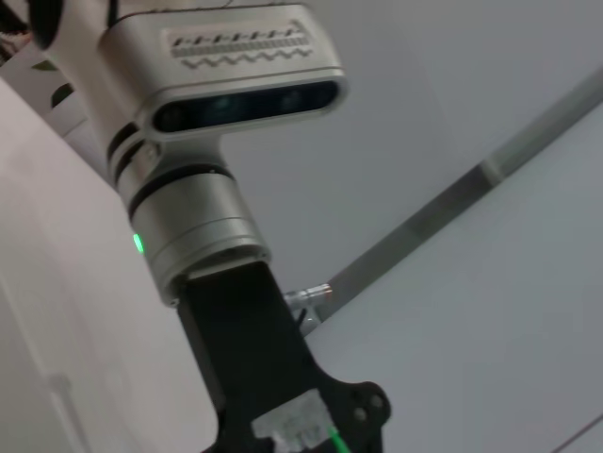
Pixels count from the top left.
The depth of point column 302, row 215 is 75 centimeters.
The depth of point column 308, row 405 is 16 centimeters.
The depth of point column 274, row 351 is 17 centimeters.
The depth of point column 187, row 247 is 19 centimeters.
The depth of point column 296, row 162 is 72 centimeters.
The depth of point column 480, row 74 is 73 centimeters.
